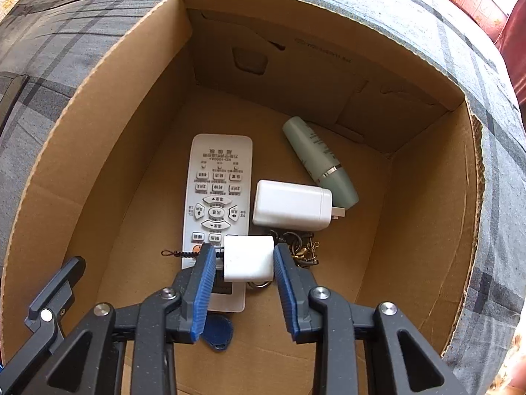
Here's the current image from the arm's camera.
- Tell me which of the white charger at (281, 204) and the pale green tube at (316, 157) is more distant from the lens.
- the pale green tube
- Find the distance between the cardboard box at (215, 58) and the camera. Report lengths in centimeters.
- roughly 16.8 cm
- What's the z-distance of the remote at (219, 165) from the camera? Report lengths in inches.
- roughly 6.5 in
